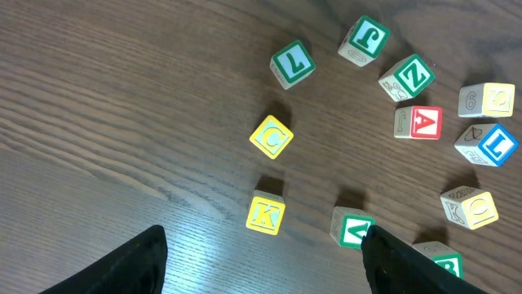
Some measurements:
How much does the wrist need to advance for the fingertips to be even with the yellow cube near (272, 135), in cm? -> About 14.8 centimeters
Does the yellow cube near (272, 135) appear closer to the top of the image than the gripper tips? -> Yes
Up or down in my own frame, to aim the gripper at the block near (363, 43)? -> Up
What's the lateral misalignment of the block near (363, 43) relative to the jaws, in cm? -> Right: 9.1 centimeters
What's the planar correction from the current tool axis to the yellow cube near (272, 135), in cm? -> Right: 0.9 centimeters, then down: 2.4 centimeters
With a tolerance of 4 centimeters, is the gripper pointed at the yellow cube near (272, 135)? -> Yes
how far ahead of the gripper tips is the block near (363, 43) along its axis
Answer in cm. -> About 18.6 centimeters
